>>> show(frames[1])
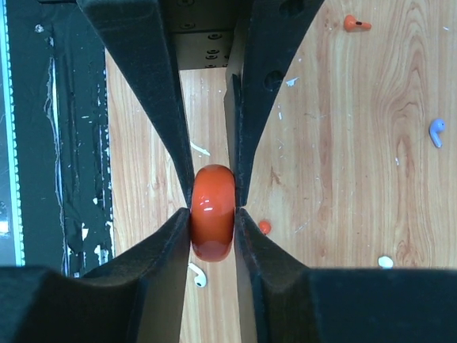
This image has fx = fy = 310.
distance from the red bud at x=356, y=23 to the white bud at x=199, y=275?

roughly 35.5cm

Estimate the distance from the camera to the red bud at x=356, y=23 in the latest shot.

roughly 35.9cm

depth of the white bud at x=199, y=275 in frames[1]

roughly 38.1cm

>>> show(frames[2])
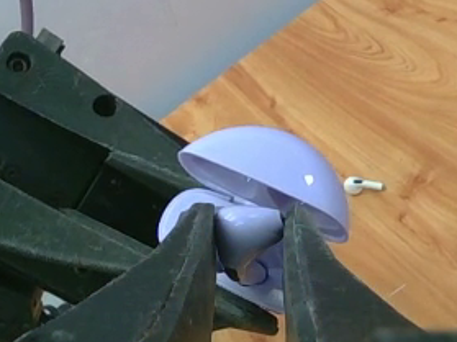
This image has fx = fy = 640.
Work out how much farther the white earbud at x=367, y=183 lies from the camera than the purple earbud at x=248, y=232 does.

roughly 36.6cm

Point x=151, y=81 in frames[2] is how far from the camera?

roughly 75.9cm

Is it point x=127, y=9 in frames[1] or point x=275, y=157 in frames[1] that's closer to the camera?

point x=127, y=9 in frames[1]

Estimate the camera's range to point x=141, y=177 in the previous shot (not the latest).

roughly 38.1cm

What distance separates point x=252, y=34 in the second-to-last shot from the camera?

roughly 9.9cm

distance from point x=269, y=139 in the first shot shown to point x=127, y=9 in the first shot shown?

roughly 30.2cm

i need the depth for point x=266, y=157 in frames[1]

roughly 37.7cm

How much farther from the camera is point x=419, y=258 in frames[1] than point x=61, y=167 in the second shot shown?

15.5cm

